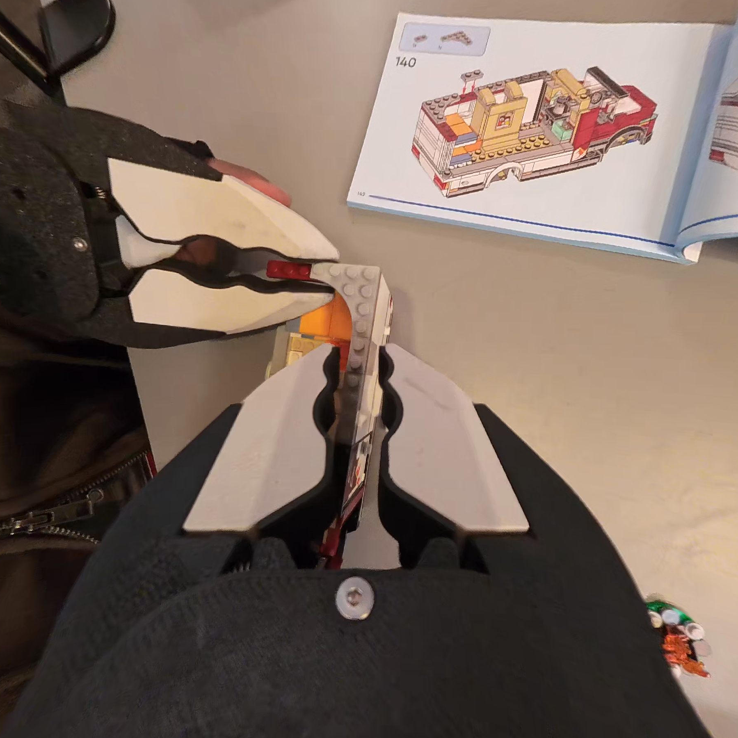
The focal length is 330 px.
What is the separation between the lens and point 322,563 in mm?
158

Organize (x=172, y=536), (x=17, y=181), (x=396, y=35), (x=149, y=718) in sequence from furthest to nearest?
(x=396, y=35)
(x=17, y=181)
(x=172, y=536)
(x=149, y=718)

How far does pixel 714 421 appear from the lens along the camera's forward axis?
0.177 m

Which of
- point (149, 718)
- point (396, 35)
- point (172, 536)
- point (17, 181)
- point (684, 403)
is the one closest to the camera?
point (149, 718)

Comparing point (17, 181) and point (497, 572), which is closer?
point (497, 572)

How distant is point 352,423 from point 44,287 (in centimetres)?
14.3

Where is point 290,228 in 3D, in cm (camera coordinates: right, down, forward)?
(-3.4, -6.0, 14.1)

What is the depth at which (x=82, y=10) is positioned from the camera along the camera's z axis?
0.861 ft

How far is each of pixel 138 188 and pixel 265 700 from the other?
16.0 cm

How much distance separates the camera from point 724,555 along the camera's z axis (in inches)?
6.82

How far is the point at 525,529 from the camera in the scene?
0.210 ft

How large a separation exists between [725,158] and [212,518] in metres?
0.248

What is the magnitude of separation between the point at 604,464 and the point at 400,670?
0.190 metres

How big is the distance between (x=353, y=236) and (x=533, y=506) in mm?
194

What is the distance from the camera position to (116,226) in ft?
0.476

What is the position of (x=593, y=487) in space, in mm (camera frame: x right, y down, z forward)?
(123, 65, 186)

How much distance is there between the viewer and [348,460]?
145 millimetres

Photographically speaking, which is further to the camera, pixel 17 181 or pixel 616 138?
pixel 616 138

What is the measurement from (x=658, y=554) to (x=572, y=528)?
175mm

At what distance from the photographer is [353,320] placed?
0.490 feet

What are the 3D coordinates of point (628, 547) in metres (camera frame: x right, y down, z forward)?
(0.139, 0.096, 0.181)

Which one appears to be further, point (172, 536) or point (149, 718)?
point (172, 536)

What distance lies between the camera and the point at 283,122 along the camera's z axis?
0.231 metres
